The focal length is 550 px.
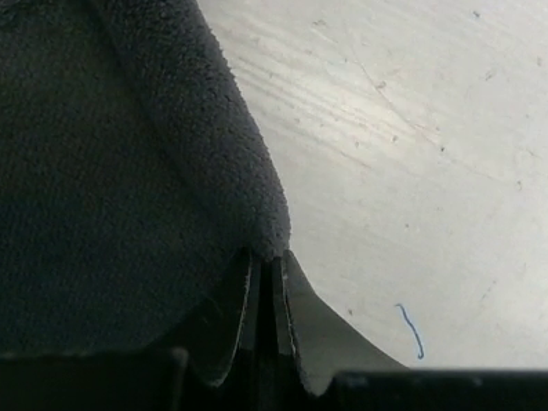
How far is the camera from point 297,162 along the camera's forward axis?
183mm

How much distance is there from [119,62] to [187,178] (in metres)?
0.037

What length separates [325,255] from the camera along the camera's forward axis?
0.621ft

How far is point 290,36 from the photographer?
177 mm

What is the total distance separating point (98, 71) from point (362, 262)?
0.352 ft

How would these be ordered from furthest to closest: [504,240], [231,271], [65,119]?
[504,240], [65,119], [231,271]

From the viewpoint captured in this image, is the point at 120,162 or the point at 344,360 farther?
the point at 120,162

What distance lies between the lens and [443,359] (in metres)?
0.204

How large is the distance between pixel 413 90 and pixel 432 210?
43 millimetres

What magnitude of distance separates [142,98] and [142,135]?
10 millimetres

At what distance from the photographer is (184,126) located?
0.147 meters

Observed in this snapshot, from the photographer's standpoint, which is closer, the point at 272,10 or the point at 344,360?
the point at 344,360

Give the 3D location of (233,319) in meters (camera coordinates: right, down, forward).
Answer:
(-0.007, 0.020, 0.095)

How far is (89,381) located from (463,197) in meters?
0.183

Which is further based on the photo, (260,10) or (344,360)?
(260,10)

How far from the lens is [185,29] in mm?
145

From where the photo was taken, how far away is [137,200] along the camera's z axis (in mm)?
155

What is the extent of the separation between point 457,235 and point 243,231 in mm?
89

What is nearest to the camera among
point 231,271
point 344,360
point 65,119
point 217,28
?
point 344,360

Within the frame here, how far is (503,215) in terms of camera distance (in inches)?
7.94

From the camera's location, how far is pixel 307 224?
7.35 inches

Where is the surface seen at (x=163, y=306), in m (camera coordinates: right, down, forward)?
(-0.033, 0.031, 0.164)

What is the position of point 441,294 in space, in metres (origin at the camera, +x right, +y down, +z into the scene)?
(0.062, 0.033, 0.201)
